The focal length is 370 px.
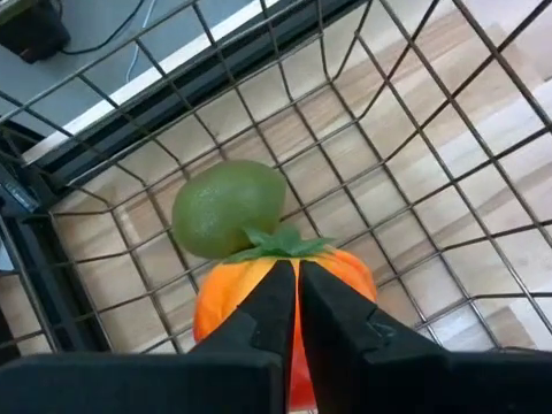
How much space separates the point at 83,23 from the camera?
46.34 inches

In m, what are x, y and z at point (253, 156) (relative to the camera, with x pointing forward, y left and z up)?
(0.216, 0.013, 0.029)

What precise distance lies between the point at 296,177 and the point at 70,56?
4.096 ft

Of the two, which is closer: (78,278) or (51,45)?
(78,278)

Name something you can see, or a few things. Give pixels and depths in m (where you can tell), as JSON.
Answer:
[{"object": "orange-red tomato", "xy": [236, 301]}, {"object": "round green fruit", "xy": [228, 207], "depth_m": 0.172}]

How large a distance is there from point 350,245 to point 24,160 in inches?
7.43

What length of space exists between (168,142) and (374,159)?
0.395ft

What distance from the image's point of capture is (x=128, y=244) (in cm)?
21.8

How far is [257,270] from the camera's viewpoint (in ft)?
0.41

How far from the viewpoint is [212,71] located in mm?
205

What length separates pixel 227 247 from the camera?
174mm

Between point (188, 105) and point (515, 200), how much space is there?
177mm

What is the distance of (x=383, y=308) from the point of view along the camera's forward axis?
0.20 meters

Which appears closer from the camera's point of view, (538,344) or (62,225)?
(538,344)

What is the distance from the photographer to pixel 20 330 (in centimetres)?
21.3

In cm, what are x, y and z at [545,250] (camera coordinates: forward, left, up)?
(19.4, -13.8, -2.2)

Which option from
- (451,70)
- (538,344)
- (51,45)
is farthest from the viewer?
(51,45)

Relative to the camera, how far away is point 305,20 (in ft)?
0.68
